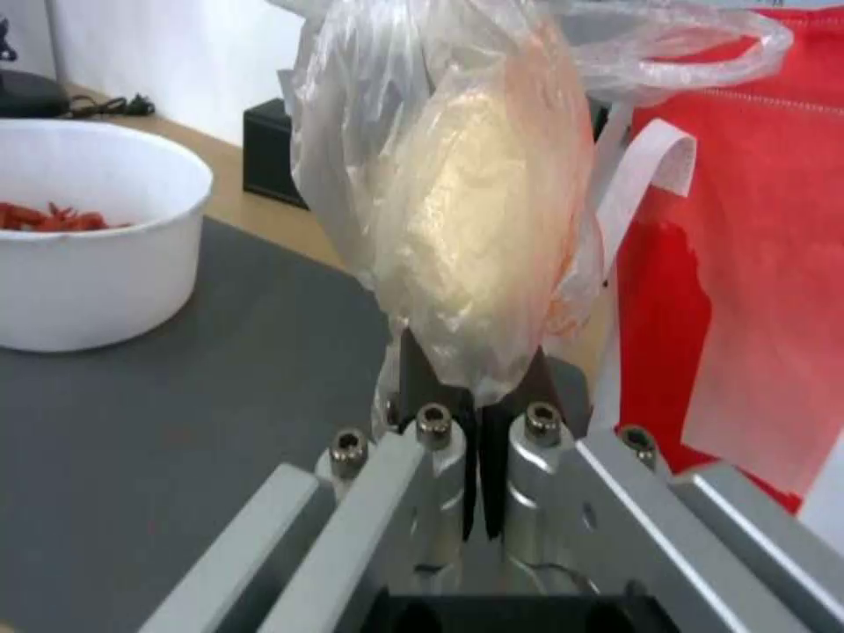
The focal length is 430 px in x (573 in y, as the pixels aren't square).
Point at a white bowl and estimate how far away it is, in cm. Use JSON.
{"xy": [77, 291], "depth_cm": 34.5}
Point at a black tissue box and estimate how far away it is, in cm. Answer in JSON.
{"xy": [268, 126], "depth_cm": 64.6}
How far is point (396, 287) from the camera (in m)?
0.118
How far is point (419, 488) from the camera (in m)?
0.083
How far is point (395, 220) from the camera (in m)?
0.115
